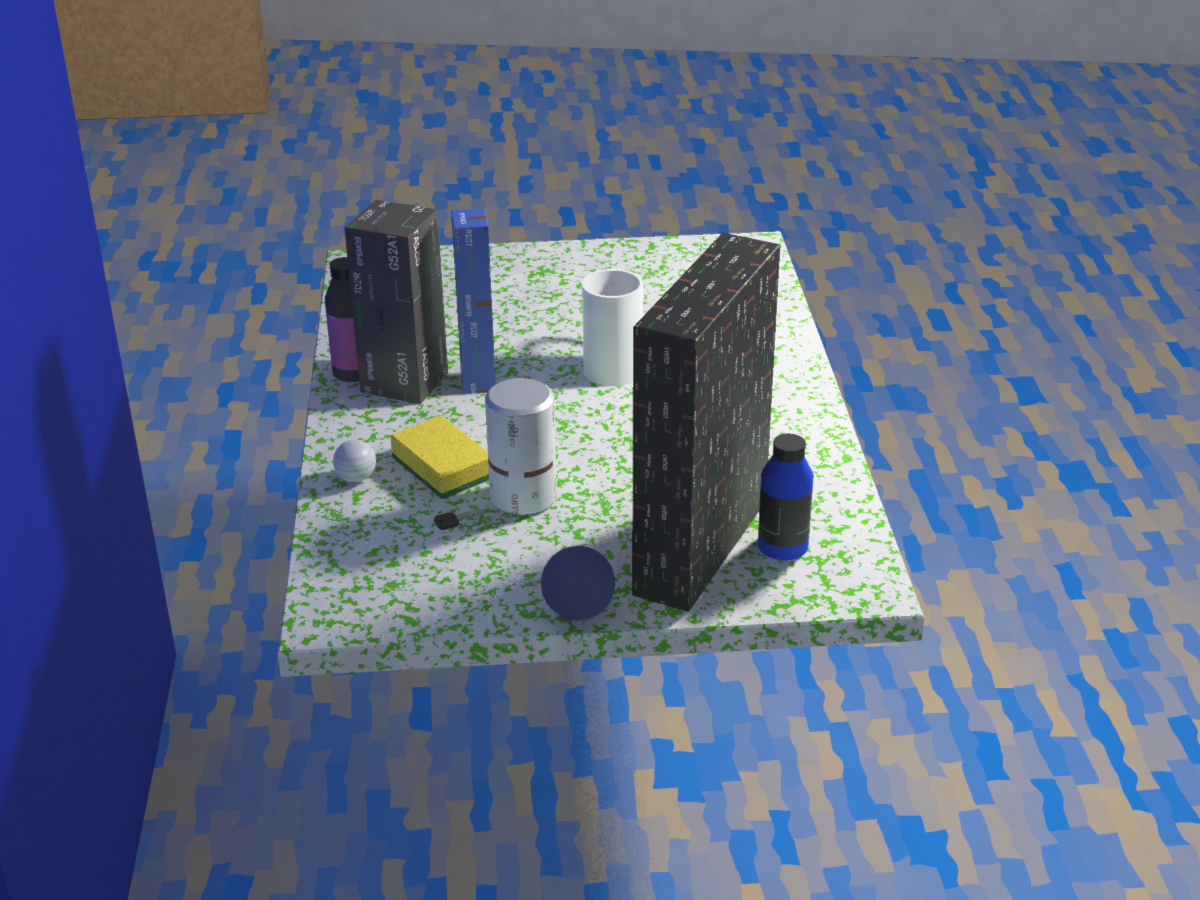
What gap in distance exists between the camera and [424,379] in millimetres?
1845

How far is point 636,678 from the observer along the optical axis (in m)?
2.460

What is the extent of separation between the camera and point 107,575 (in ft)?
6.884

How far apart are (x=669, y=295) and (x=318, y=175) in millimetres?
2609

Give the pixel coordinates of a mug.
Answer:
(610,325)

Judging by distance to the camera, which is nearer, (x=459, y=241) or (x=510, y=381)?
(x=510, y=381)

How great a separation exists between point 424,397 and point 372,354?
73 millimetres

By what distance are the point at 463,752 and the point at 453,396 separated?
2.192 feet

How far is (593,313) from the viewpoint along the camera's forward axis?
72.30 inches

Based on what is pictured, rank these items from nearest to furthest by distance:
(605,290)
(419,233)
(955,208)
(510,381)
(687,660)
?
(510,381), (419,233), (605,290), (687,660), (955,208)

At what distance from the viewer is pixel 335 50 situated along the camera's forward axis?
180.75 inches

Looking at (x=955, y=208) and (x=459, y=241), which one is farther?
(x=955, y=208)

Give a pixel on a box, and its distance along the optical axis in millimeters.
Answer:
[701,417], 1450 millimeters

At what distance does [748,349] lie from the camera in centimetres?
152.4

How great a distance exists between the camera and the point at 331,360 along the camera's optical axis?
189.2cm

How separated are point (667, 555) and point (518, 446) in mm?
197

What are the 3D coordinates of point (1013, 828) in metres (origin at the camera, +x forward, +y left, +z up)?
(2.210, -0.534, -0.489)

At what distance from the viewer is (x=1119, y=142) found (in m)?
4.041

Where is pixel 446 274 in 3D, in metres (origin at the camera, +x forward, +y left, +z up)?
(2.101, 0.189, 0.216)
